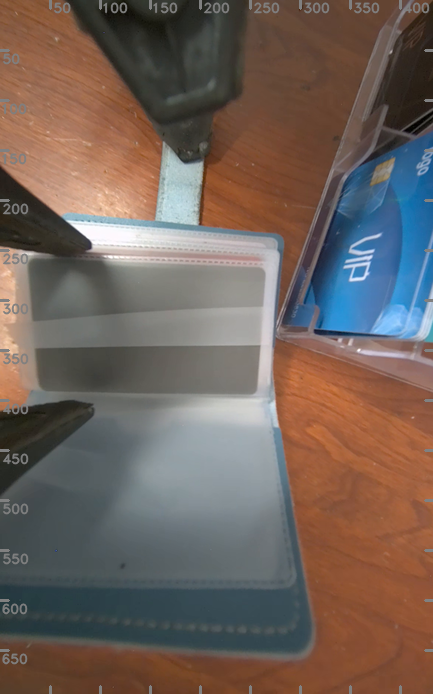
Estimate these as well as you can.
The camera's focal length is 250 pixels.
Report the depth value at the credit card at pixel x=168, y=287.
3.8 inches
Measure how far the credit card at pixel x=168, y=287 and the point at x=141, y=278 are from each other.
0.4 inches
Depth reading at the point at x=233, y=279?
3.8 inches
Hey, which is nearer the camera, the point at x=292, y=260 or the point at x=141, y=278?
the point at x=141, y=278
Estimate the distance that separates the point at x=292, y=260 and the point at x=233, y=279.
2.0 inches
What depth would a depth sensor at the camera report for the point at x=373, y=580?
5.2 inches
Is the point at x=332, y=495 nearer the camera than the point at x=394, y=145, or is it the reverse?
the point at x=394, y=145
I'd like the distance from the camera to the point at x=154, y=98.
1.7 inches
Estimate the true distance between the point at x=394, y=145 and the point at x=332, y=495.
6.6 inches
